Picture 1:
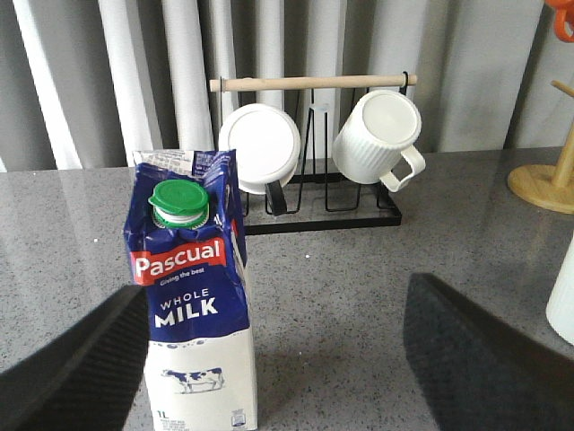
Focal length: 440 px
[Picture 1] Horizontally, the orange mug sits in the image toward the right.
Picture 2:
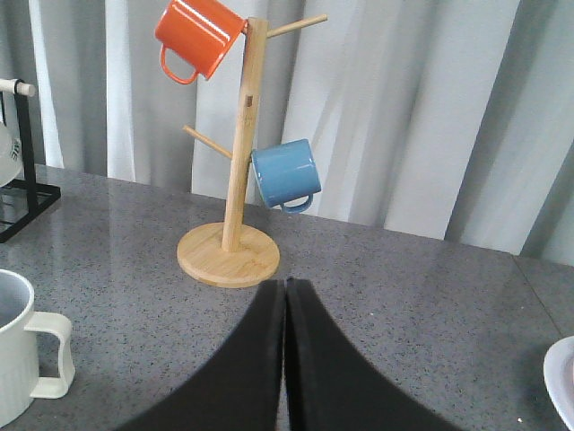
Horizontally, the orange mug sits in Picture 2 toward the left.
